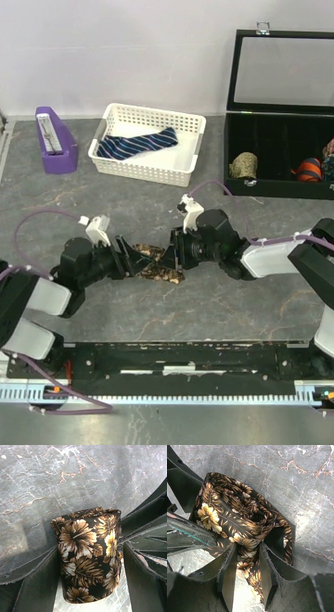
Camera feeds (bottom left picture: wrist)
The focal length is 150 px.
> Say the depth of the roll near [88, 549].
Along the camera's viewing axis, the roll near [88, 549] is 115mm out.
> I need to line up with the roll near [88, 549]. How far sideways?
The left/right gap between the gripper fingers and the roll near [88, 549] measures 2mm left.
